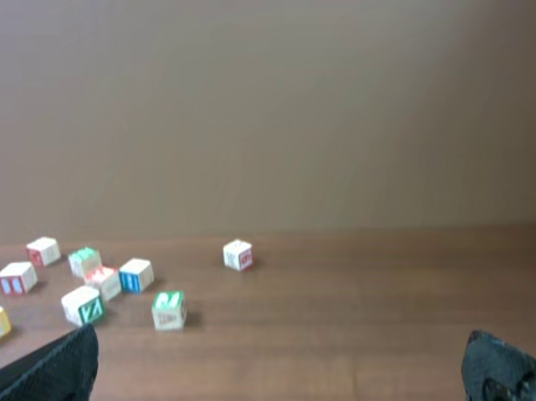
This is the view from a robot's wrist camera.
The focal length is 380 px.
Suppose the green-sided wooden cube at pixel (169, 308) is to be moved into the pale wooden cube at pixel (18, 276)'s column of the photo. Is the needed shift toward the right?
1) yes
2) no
2)
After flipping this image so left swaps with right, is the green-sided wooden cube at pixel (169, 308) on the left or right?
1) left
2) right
2)
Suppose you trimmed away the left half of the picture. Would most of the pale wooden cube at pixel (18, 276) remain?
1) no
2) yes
1)
